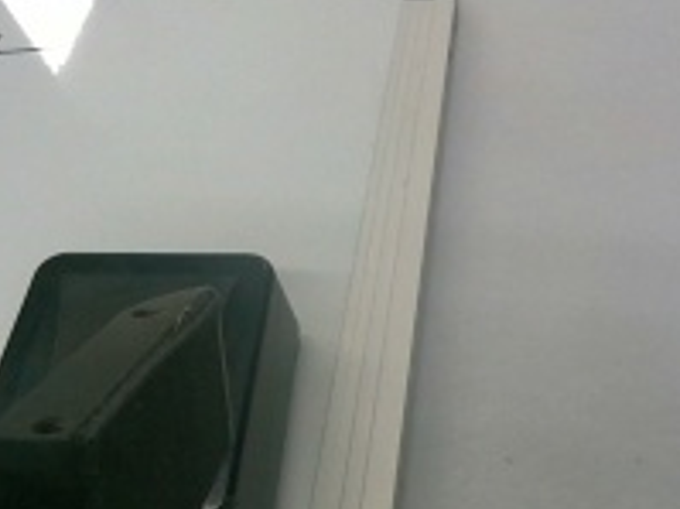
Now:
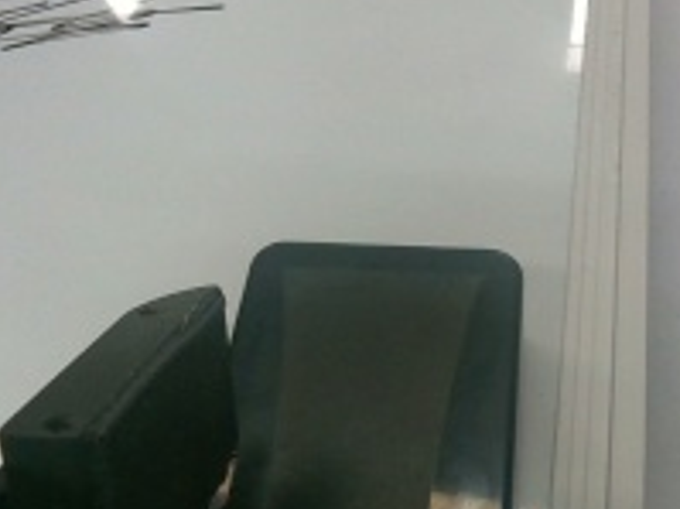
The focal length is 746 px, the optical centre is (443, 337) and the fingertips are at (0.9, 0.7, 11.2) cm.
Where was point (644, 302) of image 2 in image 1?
[413, 300]
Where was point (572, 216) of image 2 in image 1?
[361, 228]
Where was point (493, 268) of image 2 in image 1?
[247, 269]
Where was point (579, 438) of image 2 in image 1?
[345, 428]
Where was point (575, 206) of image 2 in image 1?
[365, 218]
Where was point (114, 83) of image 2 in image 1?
out of view
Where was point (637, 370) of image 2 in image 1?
[402, 362]
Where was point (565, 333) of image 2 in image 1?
[344, 330]
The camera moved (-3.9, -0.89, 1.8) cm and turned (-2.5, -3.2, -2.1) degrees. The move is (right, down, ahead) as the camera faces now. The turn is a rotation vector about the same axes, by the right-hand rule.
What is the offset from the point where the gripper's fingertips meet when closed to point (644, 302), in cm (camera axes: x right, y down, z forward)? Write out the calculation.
Match in image 1: (413, 300)
Lens distortion: small
With the camera's turn undone = (413, 300) rotated by (2.5, 3.2, 2.1) degrees = (457, 267)
Disparity in x = 457 − 644 = -187 px
Pixels from centre = 457 − 443 = 14 px
Depth = (focal length × move right − pixels from centre × move ahead) / disparity = (746 × (-3.9) − 14 × 1.8) / (-187) = (-2909.4 − 25.2) / (-187) = -2934.6 / (-187) = 15.7 cm
Right of the camera = (x − centre x) × depth / focal length = (644 − 443) × 15.7 / 746 = 4.2 cm
Down from the camera = (y − centre y) × depth / focal length = (302 − 337) × 15.7 / 746 = -0.7 cm
Offset = (right, down, depth) − fingertips = (4.2, -0.7, 15.7) − (0.9, 0.7, 11.2) = (3.3, -1.4, 4.5) cm
Would the fingertips close on that exact spot? no
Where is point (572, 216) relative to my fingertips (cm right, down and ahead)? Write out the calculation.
Match in image 1: (361, 228)
Lens distortion: small
With the camera's turn undone = (361, 228) rotated by (2.5, 3.2, 2.1) degrees = (407, 193)
Disparity in x = 407 − 572 = -165 px
Pixels from centre = 407 − 443 = -36 px
Depth = (focal length × move right − pixels from centre × move ahead) / disparity = (746 × (-3.9) − (-36) × 1.8) / (-165) = (-2909.4 − (-64.8)) / (-165) = -2844.6 / (-165) = 17.2 cm
Right of the camera = (x − centre x) × depth / focal length = (572 − 443) × 17.2 / 746 = 3.0 cm
Down from the camera = (y − centre y) × depth / focal length = (216 − 337) × 17.2 / 746 = -2.8 cm
Offset = (right, down, depth) − fingertips = (3.0, -2.8, 17.2) − (0.9, 0.7, 11.2) = (2.1, -3.5, 6.0) cm
Would the fingertips close on that exact spot? no
